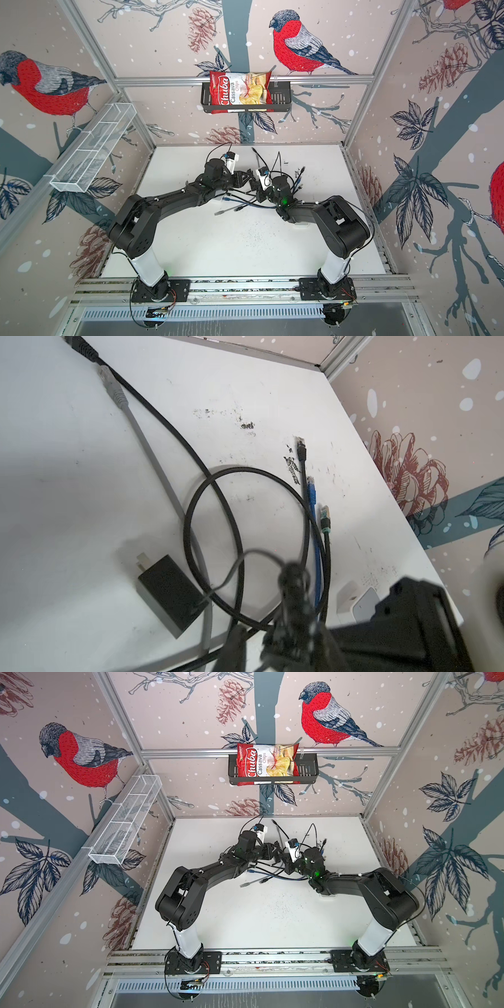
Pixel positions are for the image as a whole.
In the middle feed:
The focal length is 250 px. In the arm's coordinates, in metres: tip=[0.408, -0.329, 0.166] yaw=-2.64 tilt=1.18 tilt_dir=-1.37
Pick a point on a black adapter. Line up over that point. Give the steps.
Black adapter: pixel (170, 594)
Going straight down, the gripper lands at: (161, 660)
Offset right in the picture ≈ -0.009 m, ignoring height (the point only appears right of the landing spot because of the viewpoint)
Offset up in the picture ≈ 0.040 m
Picture right, in the arm's axes = (cos(yaw), sin(yaw)) = (cos(-2.64), sin(-2.64)) = (-0.877, -0.481)
Picture up, in the arm's axes = (-sin(yaw), cos(yaw)) = (0.481, -0.877)
Move = offset right · picture right + offset up · picture up = -0.009 · (-0.877, -0.481) + 0.040 · (0.481, -0.877) = (0.027, -0.031) m
Target = tip + move = (0.408, -0.329) + (0.027, -0.031) = (0.435, -0.360) m
Distance to move = √(0.027² + (-0.031)²) = 0.041 m
Lined up before moving (within 0.02 m)? 0.041 ≥ 0.02, so no
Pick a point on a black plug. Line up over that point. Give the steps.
Black plug: pixel (73, 338)
Going straight down, the gripper lands at: (161, 660)
Offset right in the picture ≈ -0.155 m
Offset up in the picture ≈ 0.252 m
Picture right, in the arm's axes = (cos(yaw), sin(yaw)) = (cos(-2.64), sin(-2.64)) = (-0.877, -0.481)
Picture up, in the arm's axes = (-sin(yaw), cos(yaw)) = (0.481, -0.877)
Move = offset right · picture right + offset up · picture up = -0.155 · (-0.877, -0.481) + 0.252 · (0.481, -0.877) = (0.257, -0.146) m
Target = tip + move = (0.408, -0.329) + (0.257, -0.146) = (0.665, -0.475) m
Distance to move = √(0.257² + (-0.146)²) = 0.296 m
Lined up before moving (within 0.02 m)? 0.296 ≥ 0.02, so no
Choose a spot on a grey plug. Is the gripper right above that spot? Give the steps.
Grey plug: pixel (112, 388)
Going straight down, the gripper lands at: (161, 660)
Offset right in the picture ≈ -0.108 m
Offset up in the picture ≈ 0.220 m
Picture right, in the arm's axes = (cos(yaw), sin(yaw)) = (cos(-2.64), sin(-2.64)) = (-0.877, -0.481)
Picture up, in the arm's axes = (-sin(yaw), cos(yaw)) = (0.481, -0.877)
Move = offset right · picture right + offset up · picture up = -0.108 · (-0.877, -0.481) + 0.220 · (0.481, -0.877) = (0.201, -0.141) m
Target = tip + move = (0.408, -0.329) + (0.201, -0.141) = (0.609, -0.470) m
Distance to move = √(0.201² + (-0.141)²) = 0.246 m
Lined up (within 0.02 m)? 0.246 ≥ 0.02, so no
